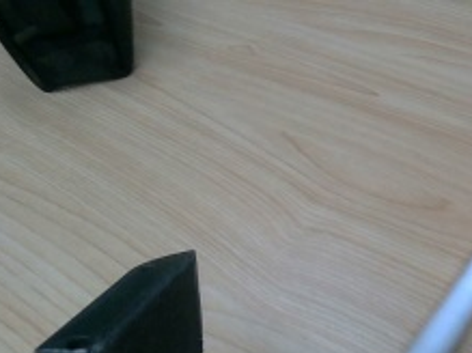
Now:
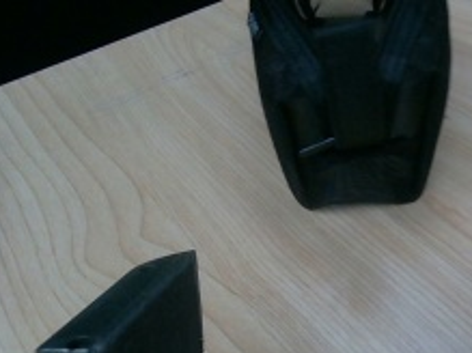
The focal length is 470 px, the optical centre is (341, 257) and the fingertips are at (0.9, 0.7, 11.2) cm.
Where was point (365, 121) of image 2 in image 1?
[52, 8]
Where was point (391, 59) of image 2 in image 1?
out of view
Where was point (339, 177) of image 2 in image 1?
[59, 63]
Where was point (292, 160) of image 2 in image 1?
[13, 46]
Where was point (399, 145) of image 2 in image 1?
[95, 30]
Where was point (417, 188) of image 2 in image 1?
[126, 67]
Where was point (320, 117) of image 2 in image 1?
[14, 7]
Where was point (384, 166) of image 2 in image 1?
[92, 51]
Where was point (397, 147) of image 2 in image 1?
[94, 32]
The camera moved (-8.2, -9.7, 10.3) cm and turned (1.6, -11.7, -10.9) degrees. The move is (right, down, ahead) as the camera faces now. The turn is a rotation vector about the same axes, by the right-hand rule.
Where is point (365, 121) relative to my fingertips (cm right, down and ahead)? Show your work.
Same point in image 1: (52, 8)
Lens distortion: small
With the camera's turn undone = (52, 8) rotated by (-1.6, 11.7, 10.9) degrees = (218, 8)
Disparity in x = 218 - 365 = -147 px
Pixels from centre = 218 - 341 = -123 px
Depth = (focal length × move right - pixels from centre × move ahead) / disparity = (470 × (-8.2) - (-123) × 10.3) / (-147) = (-3854 - (-1266.9)) / (-147) = -2587.1 / (-147) = 17.6 cm
Right of the camera = (x - centre x) × depth / focal length = (365 - 341) × 17.6 / 470 = 0.9 cm
Down from the camera = (y - centre y) × depth / focal length = (121 - 257) × 17.6 / 470 = -5.1 cm
Offset = (right, down, depth) - fingertips = (0.9, -5.1, 17.6) - (0.9, 0.7, 11.2) = (0.0, -5.8, 6.4) cm
Is that point where the fingertips would close? no
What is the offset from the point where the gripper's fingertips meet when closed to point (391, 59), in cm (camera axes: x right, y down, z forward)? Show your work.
Same point in image 1: out of view, so can't triangulate
Estimated depth ≈ 16.7 cm
Right of the camera = (x - centre x) × depth / focal length = (391 - 341) × 16.7 / 470 = 1.8 cm
Down from the camera = (y - centre y) × depth / focal length = (59 - 257) × 16.7 / 470 = -7.0 cm
Offset = (right, down, depth) - fingertips = (1.8, -7.0, 16.7) - (0.9, 0.7, 11.2) = (0.9, -7.7, 5.5) cm
Is that point where the fingertips would close? no
